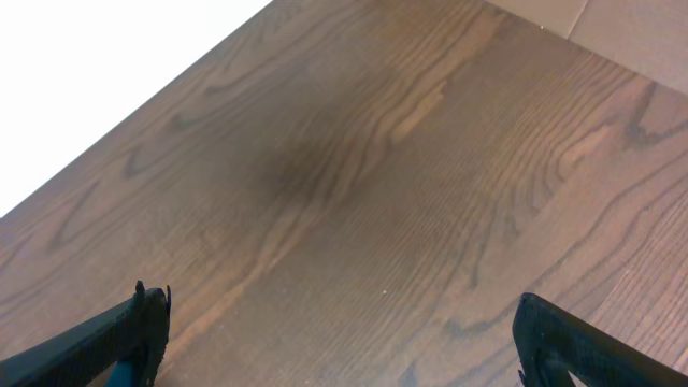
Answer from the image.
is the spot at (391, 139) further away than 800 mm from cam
No

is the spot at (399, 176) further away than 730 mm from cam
No

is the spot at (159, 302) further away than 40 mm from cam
Yes

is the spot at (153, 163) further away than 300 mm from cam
Yes

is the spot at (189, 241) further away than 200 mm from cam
Yes

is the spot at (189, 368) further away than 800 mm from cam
No

